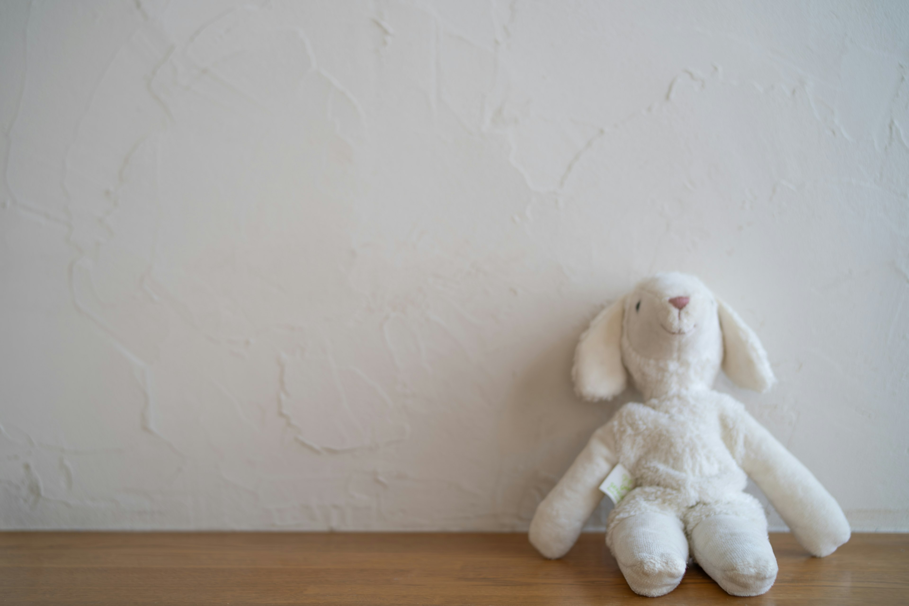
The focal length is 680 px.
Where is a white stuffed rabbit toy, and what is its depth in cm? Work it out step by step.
Location: (683, 448)
Edges: (636, 287), (729, 592)
Span in pixels = √((729 - 636)² + (592 - 287)²) = 319 px
True span ≈ 24.0 cm
Depth = focal length · true span / span in pixels = 680 · 24.0 / 319 = 51.2 cm
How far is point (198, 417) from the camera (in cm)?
57.4
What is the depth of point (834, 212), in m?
0.557
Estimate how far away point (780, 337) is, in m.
0.562
